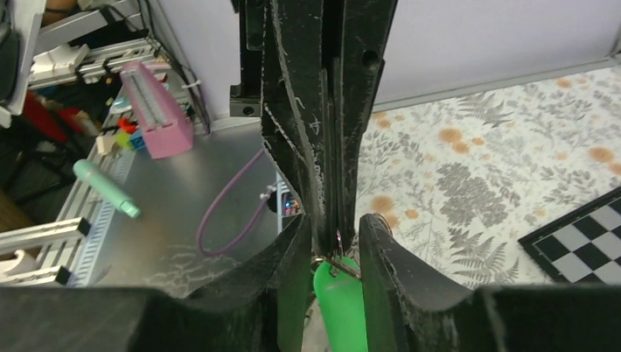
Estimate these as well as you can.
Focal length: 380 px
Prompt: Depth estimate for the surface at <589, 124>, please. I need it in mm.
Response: 686 mm.

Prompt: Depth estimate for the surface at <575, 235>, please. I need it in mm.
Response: 524 mm.

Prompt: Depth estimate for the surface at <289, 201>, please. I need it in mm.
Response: 706 mm.

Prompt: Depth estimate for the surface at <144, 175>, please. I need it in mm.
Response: 840 mm.

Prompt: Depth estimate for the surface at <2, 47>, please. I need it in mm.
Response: 512 mm.

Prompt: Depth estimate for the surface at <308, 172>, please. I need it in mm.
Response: 165 mm.

